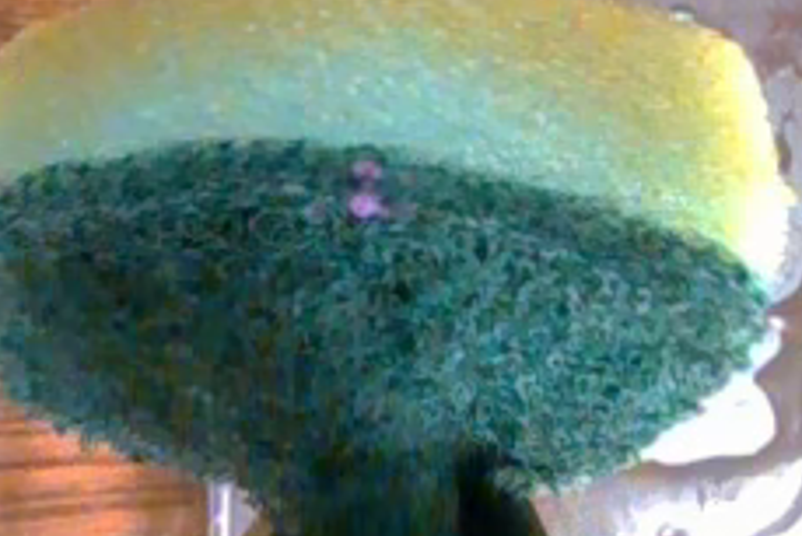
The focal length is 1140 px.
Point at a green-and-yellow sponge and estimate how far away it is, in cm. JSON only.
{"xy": [351, 222], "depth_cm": 6.7}
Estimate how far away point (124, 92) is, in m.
0.067
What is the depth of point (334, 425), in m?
0.078
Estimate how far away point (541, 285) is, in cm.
7.1
